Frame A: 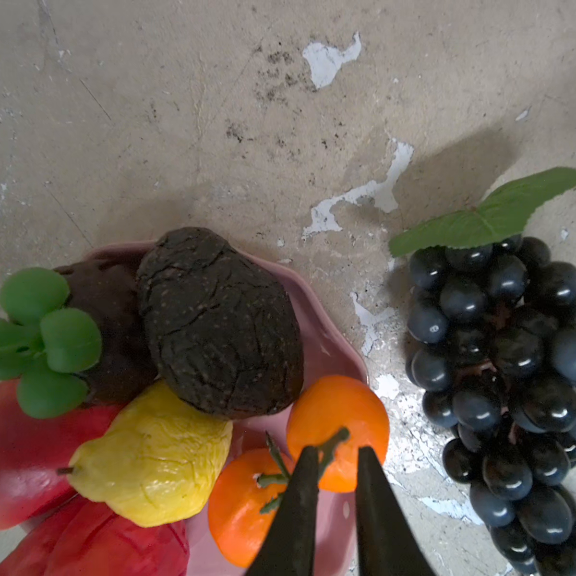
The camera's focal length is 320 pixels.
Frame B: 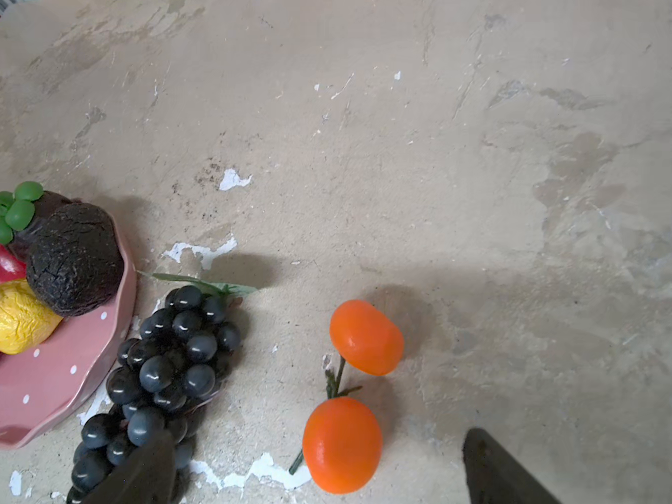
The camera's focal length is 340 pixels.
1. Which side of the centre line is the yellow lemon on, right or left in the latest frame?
left
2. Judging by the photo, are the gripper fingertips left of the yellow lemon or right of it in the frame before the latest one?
right
